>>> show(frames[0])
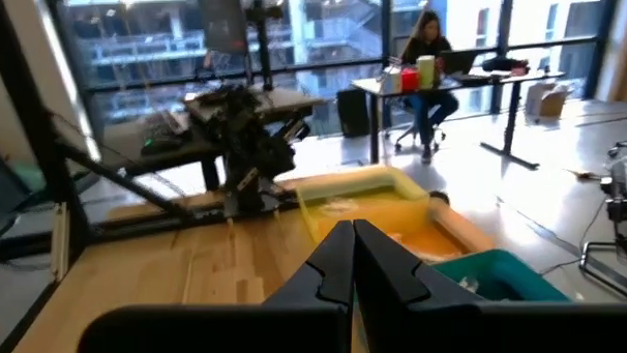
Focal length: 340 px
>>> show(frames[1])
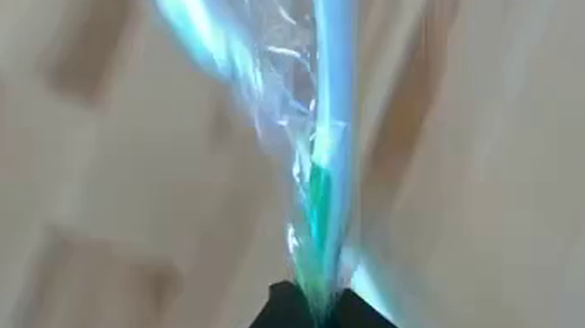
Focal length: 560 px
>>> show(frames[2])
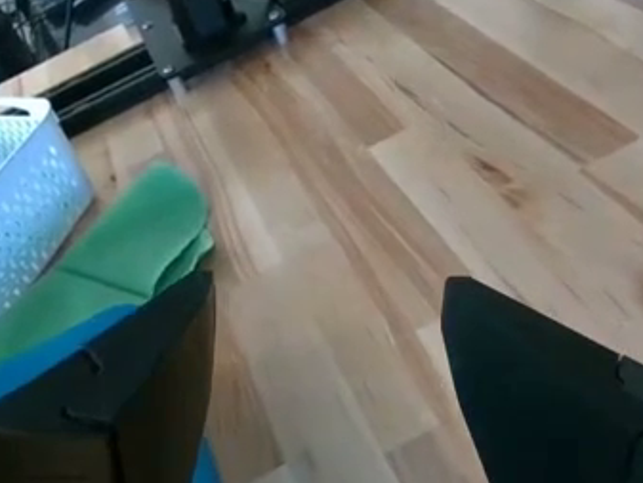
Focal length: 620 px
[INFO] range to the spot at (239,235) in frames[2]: 1.3 feet
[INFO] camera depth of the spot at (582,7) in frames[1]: 0.7 feet
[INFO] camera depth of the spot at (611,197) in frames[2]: 1.1 feet
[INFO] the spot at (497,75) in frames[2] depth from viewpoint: 1.5 feet
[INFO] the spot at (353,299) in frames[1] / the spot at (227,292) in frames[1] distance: 0.3 feet
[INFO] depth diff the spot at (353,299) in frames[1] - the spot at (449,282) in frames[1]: -0.3 feet
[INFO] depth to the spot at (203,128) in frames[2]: 1.7 feet
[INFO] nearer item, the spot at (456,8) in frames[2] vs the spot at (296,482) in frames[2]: the spot at (296,482) in frames[2]
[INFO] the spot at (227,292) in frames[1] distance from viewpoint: 0.6 feet
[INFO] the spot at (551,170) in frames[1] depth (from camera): 0.7 feet
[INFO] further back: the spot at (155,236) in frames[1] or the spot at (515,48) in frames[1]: the spot at (515,48) in frames[1]
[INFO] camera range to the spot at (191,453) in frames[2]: 0.3 feet
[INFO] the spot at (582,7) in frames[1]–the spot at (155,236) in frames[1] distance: 0.6 feet
